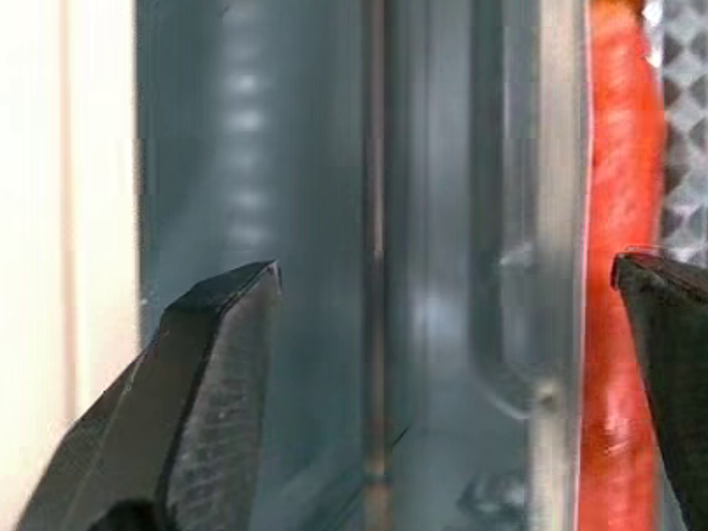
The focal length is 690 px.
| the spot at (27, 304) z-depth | 3.5 inches |
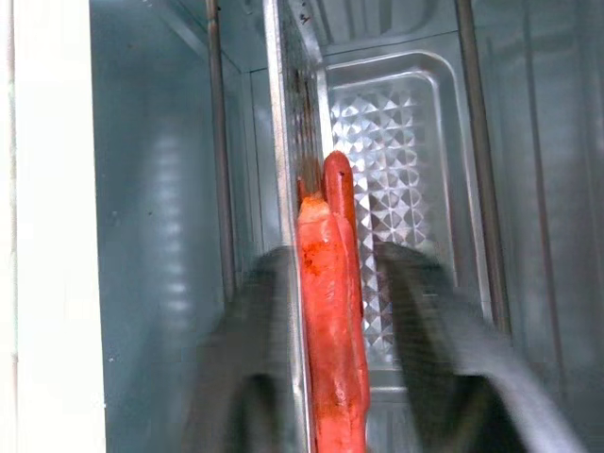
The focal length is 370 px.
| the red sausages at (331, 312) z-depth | 4.7 inches |
